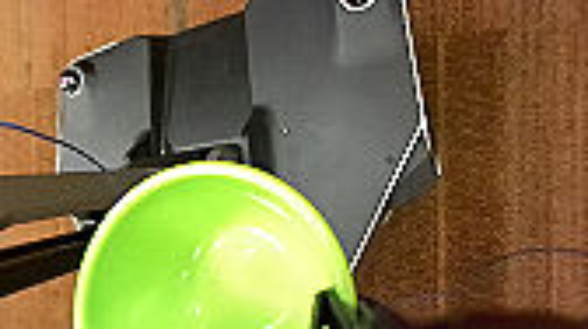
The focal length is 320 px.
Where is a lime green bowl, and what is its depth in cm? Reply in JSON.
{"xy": [215, 253], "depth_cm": 17.1}
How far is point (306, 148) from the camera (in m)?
0.436
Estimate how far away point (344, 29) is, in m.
0.433
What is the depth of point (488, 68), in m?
0.626
